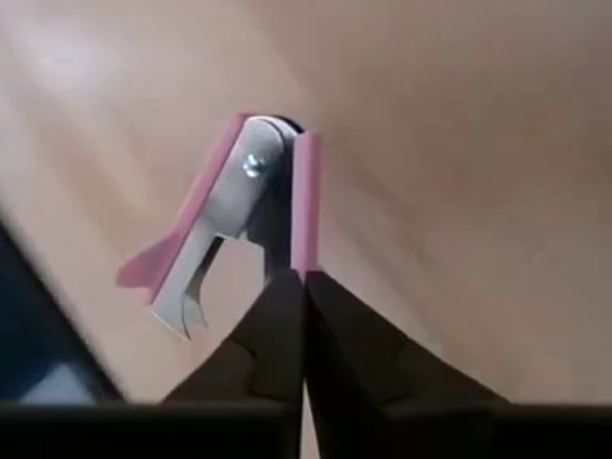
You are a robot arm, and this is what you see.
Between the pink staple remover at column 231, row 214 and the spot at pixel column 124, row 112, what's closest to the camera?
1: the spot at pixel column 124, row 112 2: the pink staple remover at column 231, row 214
2
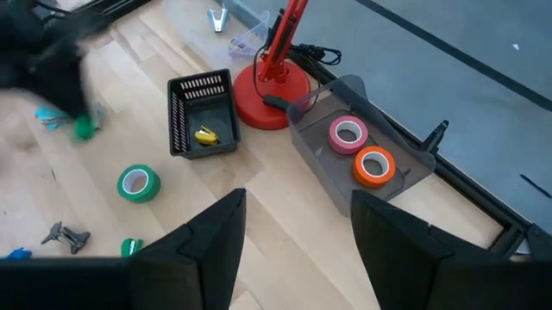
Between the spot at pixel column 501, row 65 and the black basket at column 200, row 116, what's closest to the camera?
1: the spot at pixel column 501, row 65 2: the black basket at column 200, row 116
2
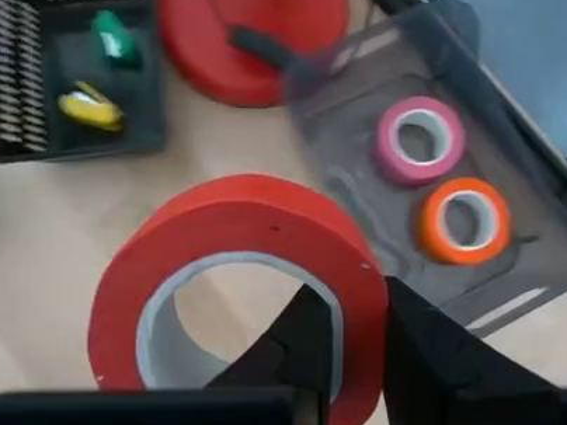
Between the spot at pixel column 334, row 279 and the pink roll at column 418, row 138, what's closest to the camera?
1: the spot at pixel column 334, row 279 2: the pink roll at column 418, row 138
1
